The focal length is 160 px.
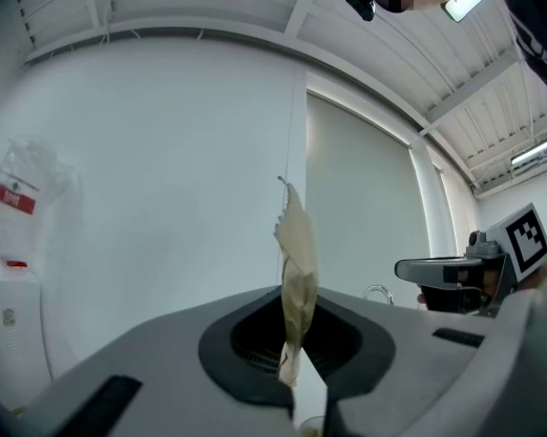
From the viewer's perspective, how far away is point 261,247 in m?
0.564

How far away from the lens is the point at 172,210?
0.518m

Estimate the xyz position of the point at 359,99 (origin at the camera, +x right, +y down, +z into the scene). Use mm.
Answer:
(826, -1185, 1182)

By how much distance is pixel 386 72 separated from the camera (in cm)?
103.8

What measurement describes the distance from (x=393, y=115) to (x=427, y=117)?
2.187ft

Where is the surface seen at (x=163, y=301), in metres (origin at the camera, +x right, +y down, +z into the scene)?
(-0.357, 0.267, 0.437)

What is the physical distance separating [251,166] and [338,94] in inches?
52.17

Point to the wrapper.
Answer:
(297, 261)

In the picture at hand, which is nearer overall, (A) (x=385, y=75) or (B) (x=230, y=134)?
(B) (x=230, y=134)

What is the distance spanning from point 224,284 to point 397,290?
1.156m

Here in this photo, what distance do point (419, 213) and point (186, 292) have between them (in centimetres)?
192.1

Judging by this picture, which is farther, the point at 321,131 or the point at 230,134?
the point at 321,131

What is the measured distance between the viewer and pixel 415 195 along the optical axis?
127.5cm

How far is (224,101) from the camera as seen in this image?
705mm

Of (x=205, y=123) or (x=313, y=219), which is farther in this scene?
(x=313, y=219)

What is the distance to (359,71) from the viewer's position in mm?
1002

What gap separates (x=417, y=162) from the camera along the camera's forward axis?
145.6cm

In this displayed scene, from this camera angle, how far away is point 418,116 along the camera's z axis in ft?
4.043
